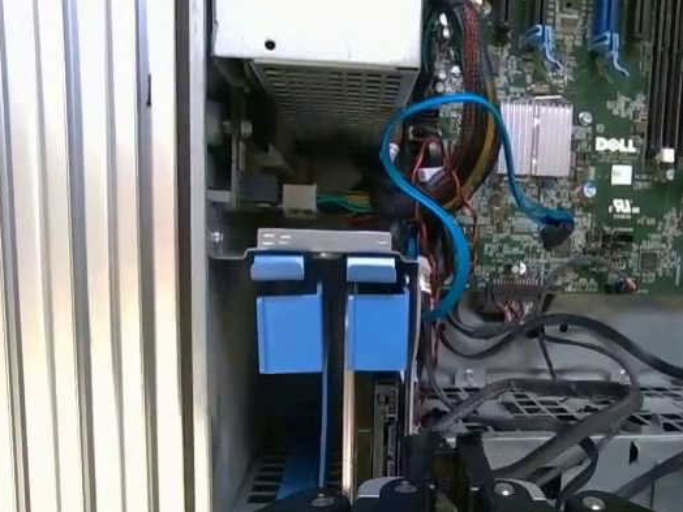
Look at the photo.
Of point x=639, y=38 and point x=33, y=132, point x=639, y=38 is higher.
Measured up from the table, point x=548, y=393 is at 31 mm.
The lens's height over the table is 322 mm.
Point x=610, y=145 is 18 mm above the table.
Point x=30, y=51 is 0 mm above the table.
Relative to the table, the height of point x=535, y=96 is 19 mm.
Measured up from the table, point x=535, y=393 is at 32 mm.
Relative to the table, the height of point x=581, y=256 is 17 mm.
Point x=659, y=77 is 20 mm above the table.
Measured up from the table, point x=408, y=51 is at 160 mm.
